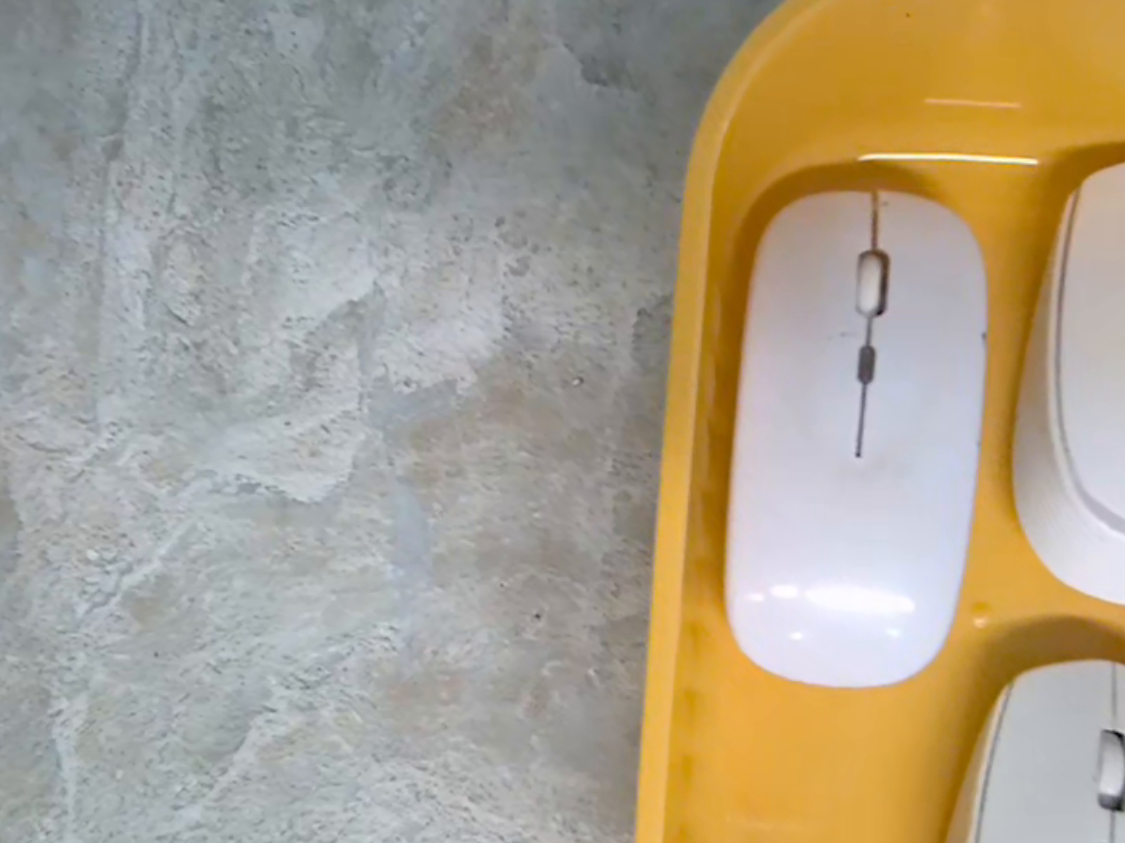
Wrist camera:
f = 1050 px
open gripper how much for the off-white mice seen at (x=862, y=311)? approximately 0.057 metres
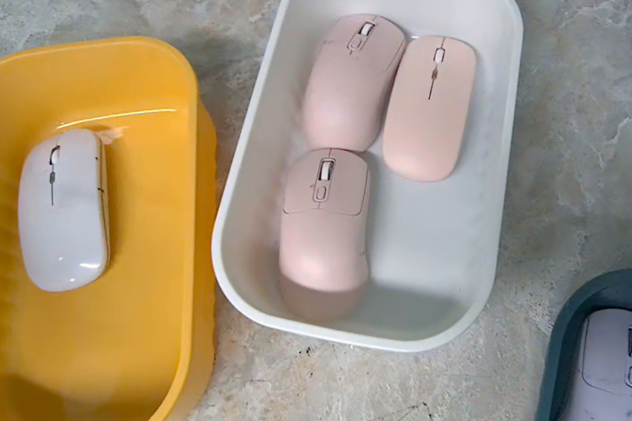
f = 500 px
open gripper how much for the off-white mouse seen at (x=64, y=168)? approximately 0.060 metres
